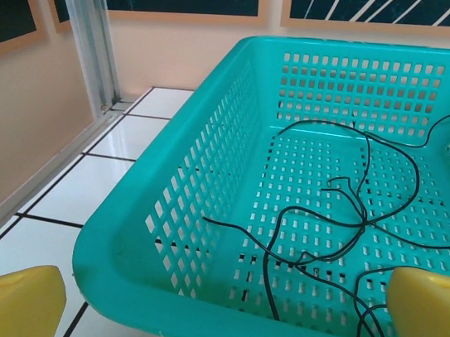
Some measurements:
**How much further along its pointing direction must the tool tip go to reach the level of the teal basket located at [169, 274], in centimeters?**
5.7 centimeters.

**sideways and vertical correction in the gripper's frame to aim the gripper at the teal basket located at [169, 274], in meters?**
0.028 meters to the left, 0.054 meters down.

